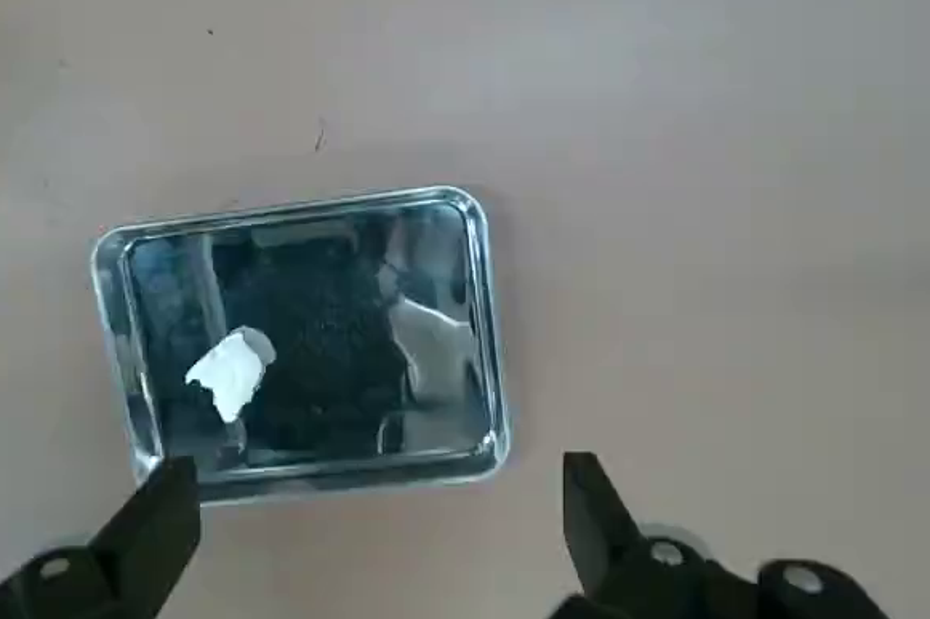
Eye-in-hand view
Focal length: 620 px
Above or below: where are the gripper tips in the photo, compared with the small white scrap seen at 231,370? below
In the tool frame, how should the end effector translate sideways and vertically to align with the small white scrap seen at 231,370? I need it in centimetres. 12.3 centimetres to the left and 6.6 centimetres down
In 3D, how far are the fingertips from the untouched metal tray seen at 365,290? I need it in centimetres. about 26.2 centimetres
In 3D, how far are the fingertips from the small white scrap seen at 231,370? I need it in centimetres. about 30.0 centimetres
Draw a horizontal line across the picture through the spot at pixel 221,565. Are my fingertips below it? no
